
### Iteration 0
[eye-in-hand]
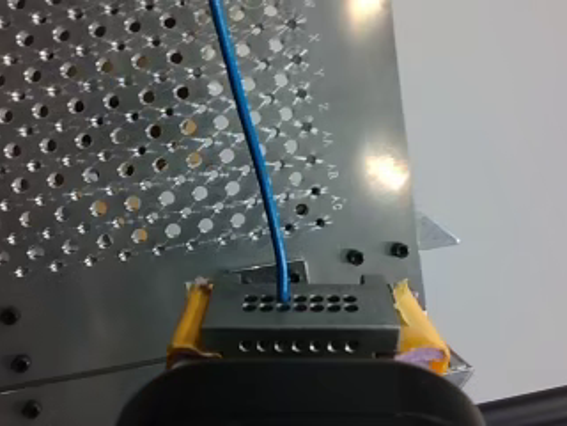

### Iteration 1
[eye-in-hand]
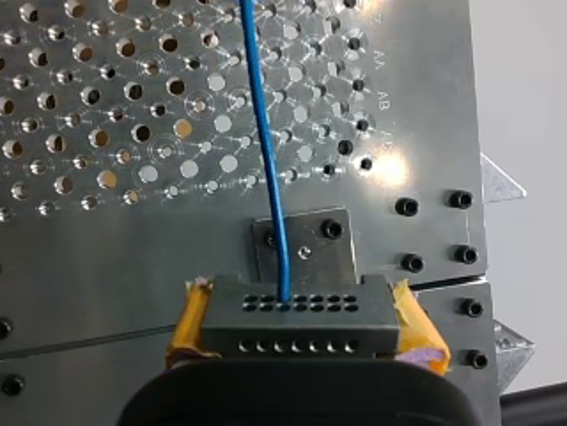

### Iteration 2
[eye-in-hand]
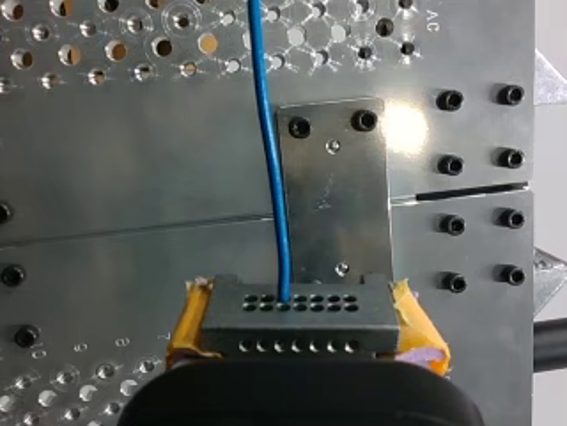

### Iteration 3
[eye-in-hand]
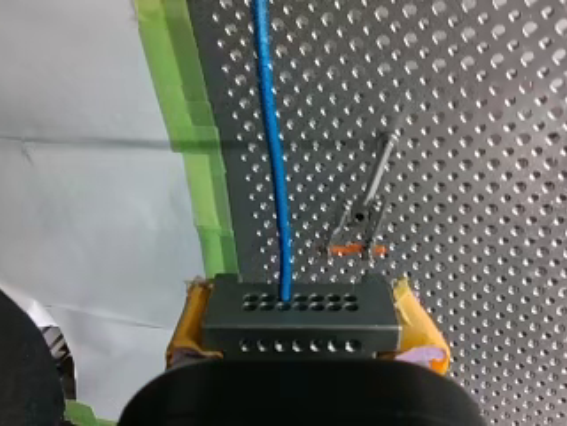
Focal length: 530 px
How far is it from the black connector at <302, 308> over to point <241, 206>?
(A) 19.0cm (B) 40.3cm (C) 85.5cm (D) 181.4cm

(B) 40.3cm

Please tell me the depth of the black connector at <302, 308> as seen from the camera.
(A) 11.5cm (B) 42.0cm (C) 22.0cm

(A) 11.5cm

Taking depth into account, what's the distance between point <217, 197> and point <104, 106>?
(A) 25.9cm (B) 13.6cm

(B) 13.6cm

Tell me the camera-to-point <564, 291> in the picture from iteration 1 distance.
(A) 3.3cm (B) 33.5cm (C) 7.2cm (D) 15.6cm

(B) 33.5cm

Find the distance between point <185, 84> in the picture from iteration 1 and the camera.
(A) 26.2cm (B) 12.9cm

(A) 26.2cm

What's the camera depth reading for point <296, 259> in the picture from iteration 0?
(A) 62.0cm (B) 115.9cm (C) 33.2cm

(C) 33.2cm

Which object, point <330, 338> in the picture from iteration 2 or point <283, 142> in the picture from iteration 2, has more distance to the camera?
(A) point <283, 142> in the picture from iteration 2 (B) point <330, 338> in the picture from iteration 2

(A) point <283, 142> in the picture from iteration 2

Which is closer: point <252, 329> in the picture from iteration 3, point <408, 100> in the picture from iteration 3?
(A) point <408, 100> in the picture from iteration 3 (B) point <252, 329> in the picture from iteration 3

(B) point <252, 329> in the picture from iteration 3

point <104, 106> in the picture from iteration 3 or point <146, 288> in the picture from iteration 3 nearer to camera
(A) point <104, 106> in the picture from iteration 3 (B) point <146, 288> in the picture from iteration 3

(A) point <104, 106> in the picture from iteration 3

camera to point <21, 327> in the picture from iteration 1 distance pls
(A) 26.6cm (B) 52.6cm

(A) 26.6cm

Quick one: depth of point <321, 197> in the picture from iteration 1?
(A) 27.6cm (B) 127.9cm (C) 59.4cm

(A) 27.6cm

